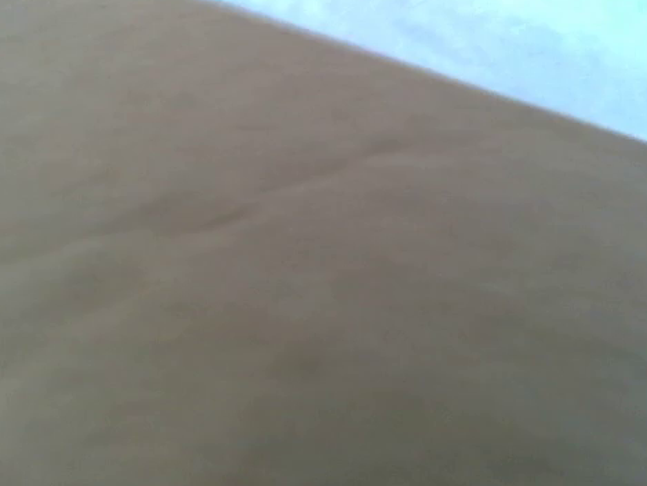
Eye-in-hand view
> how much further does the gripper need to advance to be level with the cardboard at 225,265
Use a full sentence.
The fingertips would draw level with the cardboard at 225,265 after a forward move of 0.105 meters.
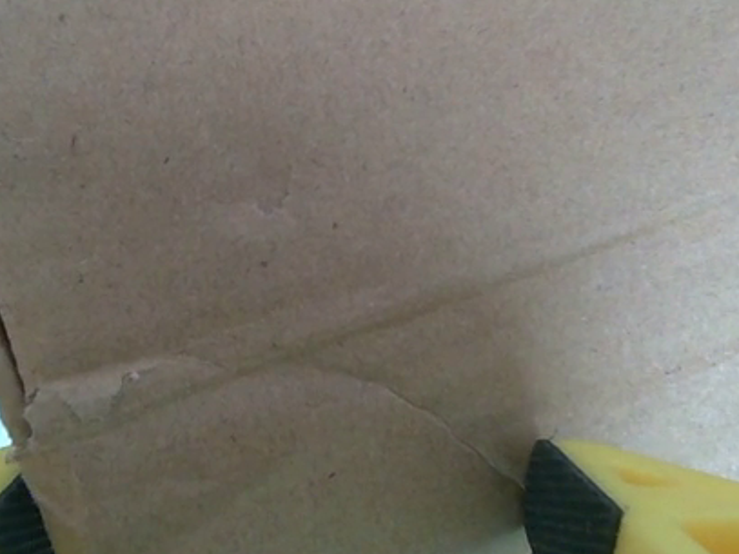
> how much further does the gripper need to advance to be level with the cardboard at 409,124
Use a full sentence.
The fingertips would draw level with the cardboard at 409,124 after a forward move of 0.007 meters.
